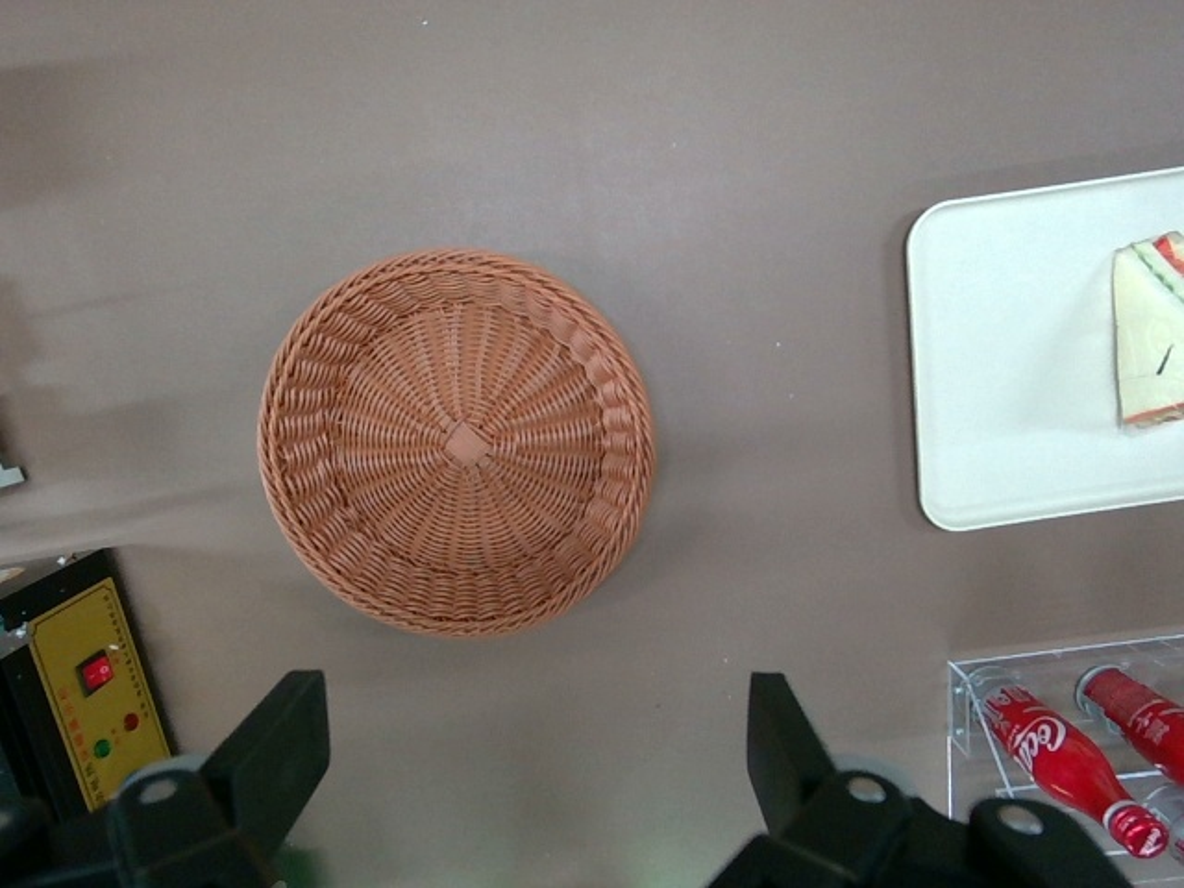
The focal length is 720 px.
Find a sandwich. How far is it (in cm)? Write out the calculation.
Position in the image: (1151, 332)
Edges: (1147, 241), (1147, 426)
Apparent size = 426 − 241 = 185 px
Real size ≈ 14.4 cm
Depth = focal length × real size ÷ apparent size = 720 × 14.4 ÷ 185 = 56.0 cm
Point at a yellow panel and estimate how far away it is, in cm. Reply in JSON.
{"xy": [95, 685], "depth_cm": 54.6}
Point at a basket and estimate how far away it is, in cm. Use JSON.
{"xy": [457, 439], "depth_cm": 56.9}
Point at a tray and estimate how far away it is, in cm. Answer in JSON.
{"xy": [1007, 369], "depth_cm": 57.5}
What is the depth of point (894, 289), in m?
0.563
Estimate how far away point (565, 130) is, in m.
0.536
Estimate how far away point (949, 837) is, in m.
0.100
